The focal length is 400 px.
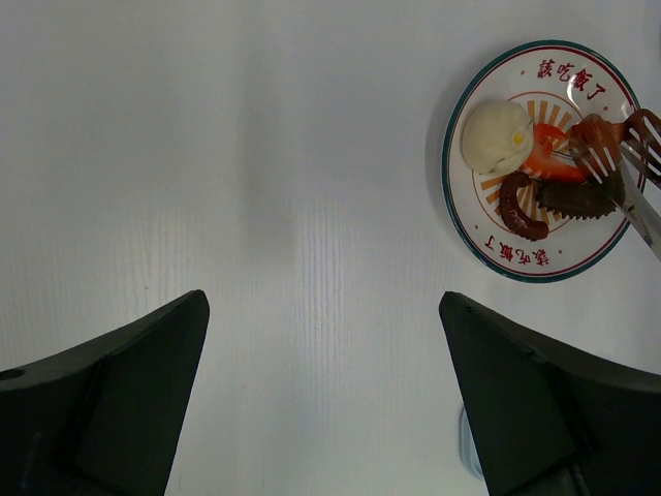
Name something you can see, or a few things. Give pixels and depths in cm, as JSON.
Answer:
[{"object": "white sunburst plate", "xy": [470, 222], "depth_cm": 33.6}]

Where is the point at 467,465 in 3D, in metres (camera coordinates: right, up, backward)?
(0.129, -0.204, -0.381)

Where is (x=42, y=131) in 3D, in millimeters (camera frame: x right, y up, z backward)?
(-199, 83, -274)

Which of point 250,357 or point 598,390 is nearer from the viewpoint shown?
point 598,390

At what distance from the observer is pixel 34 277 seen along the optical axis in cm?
28.4

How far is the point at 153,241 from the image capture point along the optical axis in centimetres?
29.8

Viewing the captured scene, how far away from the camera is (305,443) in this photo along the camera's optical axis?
1.130ft

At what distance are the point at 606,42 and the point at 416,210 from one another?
0.230m

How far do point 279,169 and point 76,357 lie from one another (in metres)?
0.240

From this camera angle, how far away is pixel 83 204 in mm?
285

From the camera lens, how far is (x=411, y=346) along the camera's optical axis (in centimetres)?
35.4

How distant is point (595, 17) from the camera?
1.142 ft

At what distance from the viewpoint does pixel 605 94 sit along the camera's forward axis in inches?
13.60

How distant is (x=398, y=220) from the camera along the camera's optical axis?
1.098 feet

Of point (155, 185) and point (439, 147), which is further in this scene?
point (439, 147)

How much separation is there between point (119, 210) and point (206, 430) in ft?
0.609

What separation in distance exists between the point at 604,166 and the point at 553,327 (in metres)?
0.152

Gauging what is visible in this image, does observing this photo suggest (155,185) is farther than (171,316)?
Yes
